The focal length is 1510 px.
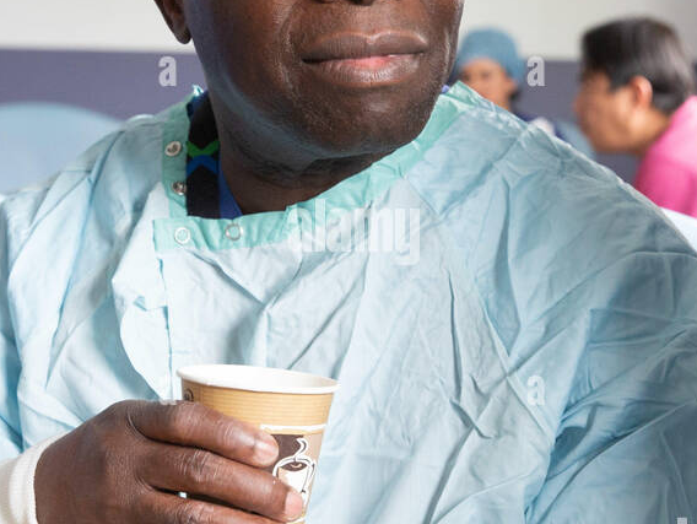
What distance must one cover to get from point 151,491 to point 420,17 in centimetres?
45

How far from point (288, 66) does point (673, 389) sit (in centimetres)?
39

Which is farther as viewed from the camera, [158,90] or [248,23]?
[158,90]

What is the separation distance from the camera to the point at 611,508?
1.11 metres

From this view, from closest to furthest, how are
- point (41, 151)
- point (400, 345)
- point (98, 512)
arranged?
point (98, 512)
point (400, 345)
point (41, 151)

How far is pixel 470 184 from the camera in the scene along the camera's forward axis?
1275 mm

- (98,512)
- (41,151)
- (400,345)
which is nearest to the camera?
(98,512)

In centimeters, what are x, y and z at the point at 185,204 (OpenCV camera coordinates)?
(-14, -5, 135)

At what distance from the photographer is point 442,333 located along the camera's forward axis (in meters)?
1.21

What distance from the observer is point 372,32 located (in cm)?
119

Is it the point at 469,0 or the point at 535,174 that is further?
the point at 469,0

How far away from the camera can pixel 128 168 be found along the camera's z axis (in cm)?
137

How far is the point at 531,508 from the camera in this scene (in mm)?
1157

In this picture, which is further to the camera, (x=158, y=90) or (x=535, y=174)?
(x=158, y=90)

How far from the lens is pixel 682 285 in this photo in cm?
116

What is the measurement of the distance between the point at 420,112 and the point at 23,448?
0.44 metres

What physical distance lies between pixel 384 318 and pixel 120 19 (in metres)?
5.47

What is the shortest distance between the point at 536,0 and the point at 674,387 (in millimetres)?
5504

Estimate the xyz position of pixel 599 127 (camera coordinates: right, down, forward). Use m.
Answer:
(0.68, -0.37, 4.12)

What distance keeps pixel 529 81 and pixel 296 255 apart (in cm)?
489

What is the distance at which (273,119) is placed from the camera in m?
1.24

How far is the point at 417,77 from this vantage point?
3.96 ft

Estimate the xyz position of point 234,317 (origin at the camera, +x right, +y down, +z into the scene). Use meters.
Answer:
(-0.10, 0.05, 1.28)
